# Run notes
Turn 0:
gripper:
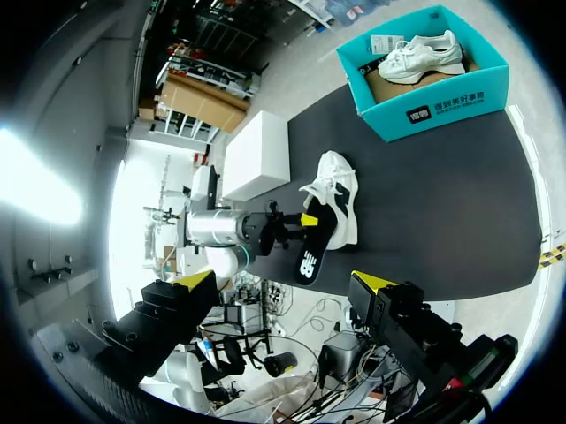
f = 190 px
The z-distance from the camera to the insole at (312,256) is 38 centimetres.
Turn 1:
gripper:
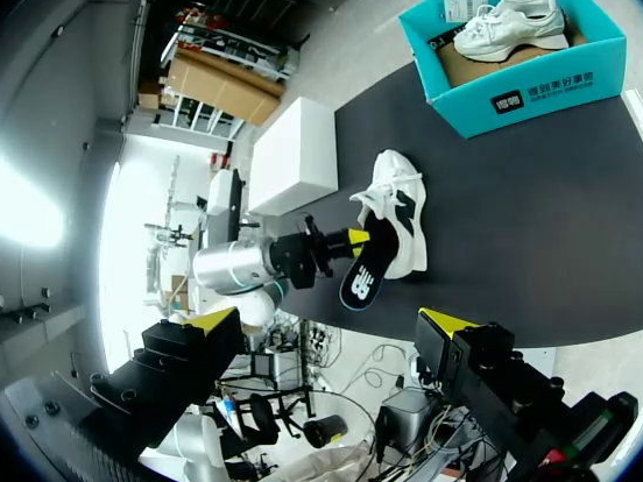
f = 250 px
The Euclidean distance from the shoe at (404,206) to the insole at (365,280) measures 18 centimetres.
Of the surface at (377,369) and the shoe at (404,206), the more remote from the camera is the surface at (377,369).
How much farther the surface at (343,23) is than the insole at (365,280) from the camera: 171 centimetres.
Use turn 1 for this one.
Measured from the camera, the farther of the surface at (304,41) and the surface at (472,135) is the surface at (304,41).
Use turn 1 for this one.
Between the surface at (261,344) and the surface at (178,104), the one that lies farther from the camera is the surface at (178,104).
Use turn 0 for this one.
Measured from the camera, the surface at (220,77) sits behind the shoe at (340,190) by 224 centimetres.
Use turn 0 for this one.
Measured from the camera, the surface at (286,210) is 74 centimetres away.
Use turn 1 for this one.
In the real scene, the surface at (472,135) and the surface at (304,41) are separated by 377 centimetres, point to point.
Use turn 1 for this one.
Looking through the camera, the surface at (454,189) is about 43 centimetres away.
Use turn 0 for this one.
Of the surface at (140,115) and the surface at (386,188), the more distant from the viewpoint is the surface at (140,115).
